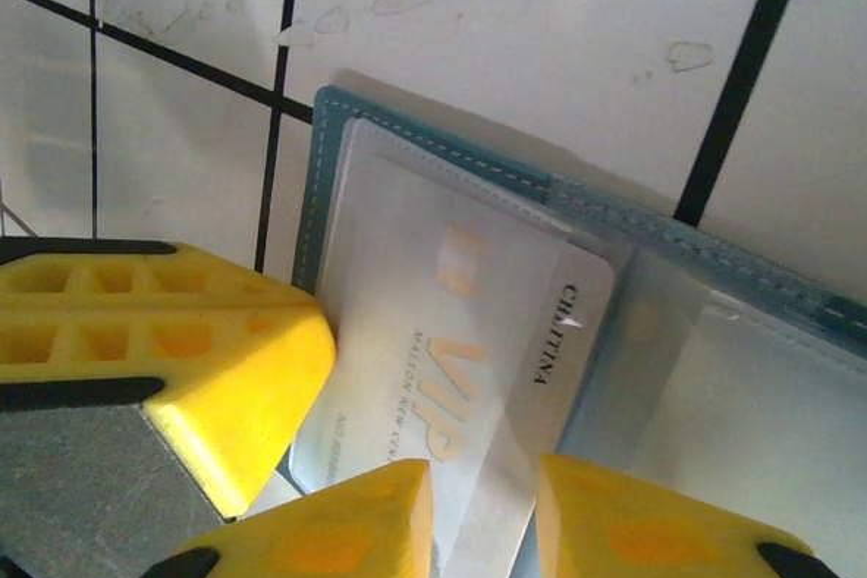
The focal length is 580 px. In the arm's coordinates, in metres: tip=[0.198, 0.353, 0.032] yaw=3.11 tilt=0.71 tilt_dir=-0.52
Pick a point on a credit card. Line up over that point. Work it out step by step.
Credit card: pixel (440, 355)
Going straight down, the gripper lands at: (516, 462)
Gap right in the picture: about -0.016 m
Gap up in the picture: about 0.018 m
Picture right, in the arm's axes = (cos(yaw), sin(yaw)) = (cos(3.11), sin(3.11)) = (-1.000, 0.032)
Picture up, in the arm's axes = (-sin(yaw), cos(yaw)) = (-0.032, -1.000)
Move = gap right * picture right + gap up * picture up = -0.016 * (-1.000, 0.032) + 0.018 * (-0.032, -1.000) = (0.015, -0.019) m
New position = tip + move = (0.198, 0.353) + (0.015, -0.019) = (0.213, 0.334) m
Length of the move = sqrt(0.015^2 + (-0.019)^2) = 0.024 m
Lined up already (within 0.02 m)? 0.024 >= 0.02, so no
